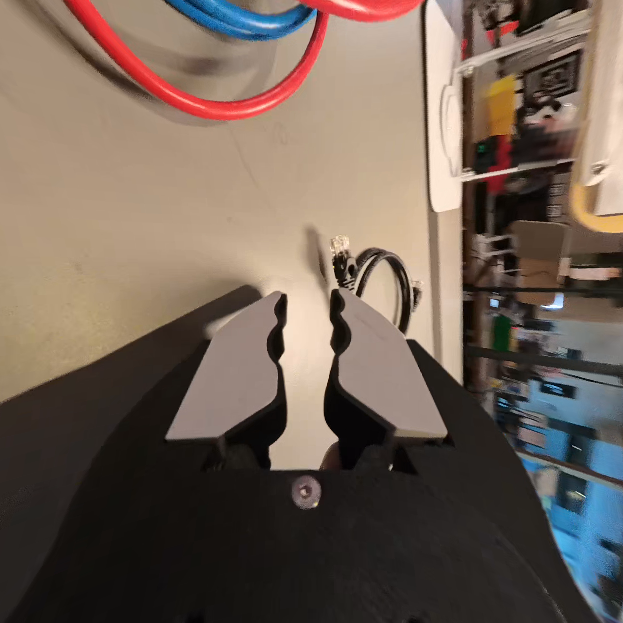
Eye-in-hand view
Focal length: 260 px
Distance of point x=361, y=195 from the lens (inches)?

~8.6 inches.

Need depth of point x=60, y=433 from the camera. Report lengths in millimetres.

~86 millimetres.

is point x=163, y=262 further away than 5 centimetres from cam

Yes.

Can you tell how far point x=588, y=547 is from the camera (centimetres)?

~414.4 centimetres.

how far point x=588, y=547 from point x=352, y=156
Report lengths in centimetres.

~703.5 centimetres.

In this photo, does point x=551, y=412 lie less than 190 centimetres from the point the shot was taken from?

No.

